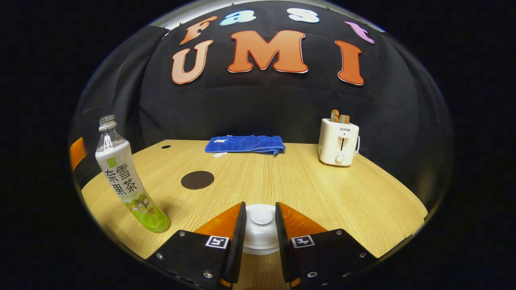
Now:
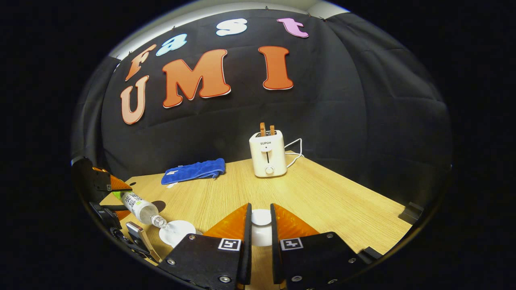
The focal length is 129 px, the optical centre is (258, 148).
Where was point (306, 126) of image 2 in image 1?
[364, 125]
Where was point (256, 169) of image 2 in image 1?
[325, 154]
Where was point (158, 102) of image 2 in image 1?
[221, 66]
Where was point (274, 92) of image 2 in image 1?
[346, 84]
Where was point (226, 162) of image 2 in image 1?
[283, 141]
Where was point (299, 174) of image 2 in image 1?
[361, 169]
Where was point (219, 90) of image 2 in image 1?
[295, 67]
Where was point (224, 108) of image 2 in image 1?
[297, 86]
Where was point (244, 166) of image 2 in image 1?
[303, 149]
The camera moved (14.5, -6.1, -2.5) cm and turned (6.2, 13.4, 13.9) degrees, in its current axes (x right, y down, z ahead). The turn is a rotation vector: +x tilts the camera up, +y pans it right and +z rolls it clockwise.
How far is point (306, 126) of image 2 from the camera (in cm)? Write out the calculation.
Match in image 1: (364, 125)
Lens distortion: too large to triangulate
Estimated depth ≈ 72.0 cm
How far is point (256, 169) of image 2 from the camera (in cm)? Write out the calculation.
Match in image 1: (325, 154)
Lens distortion: too large to triangulate
Estimated depth ≈ 47.7 cm
